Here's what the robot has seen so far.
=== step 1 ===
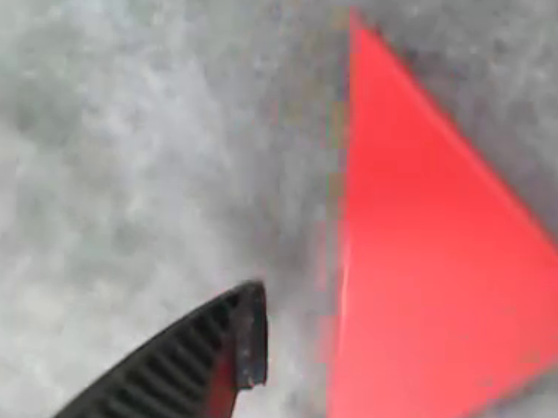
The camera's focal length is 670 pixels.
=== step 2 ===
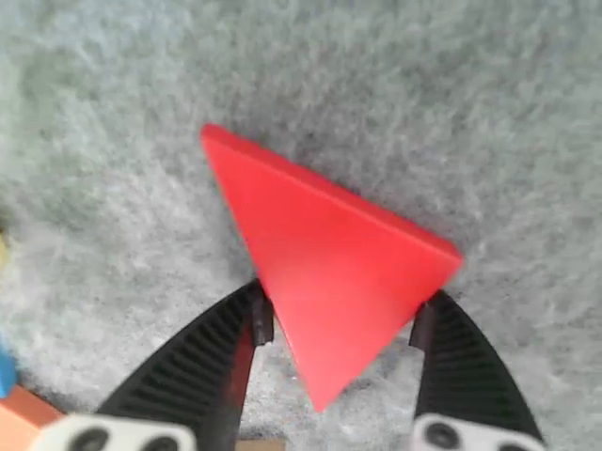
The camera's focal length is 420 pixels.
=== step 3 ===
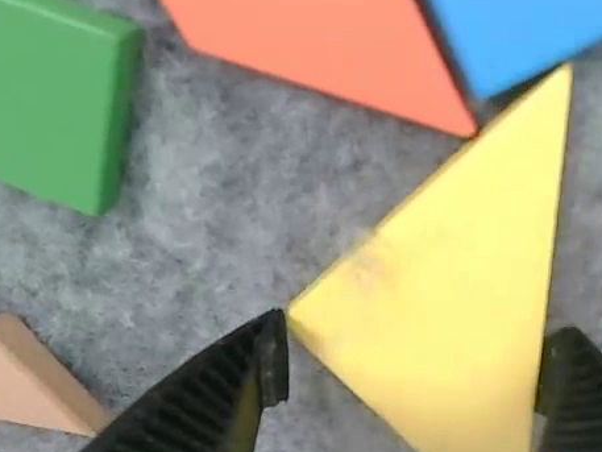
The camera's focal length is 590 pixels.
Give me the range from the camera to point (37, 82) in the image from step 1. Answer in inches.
It's roughly 4.5 inches from the lens.

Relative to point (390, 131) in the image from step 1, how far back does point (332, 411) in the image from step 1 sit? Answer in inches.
By about 0.9 inches.

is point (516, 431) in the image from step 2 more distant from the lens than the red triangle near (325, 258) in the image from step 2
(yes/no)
no

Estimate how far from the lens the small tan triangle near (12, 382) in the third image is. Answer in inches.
That's 5.3 inches.

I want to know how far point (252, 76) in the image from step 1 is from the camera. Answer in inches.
Maybe 4.4 inches.

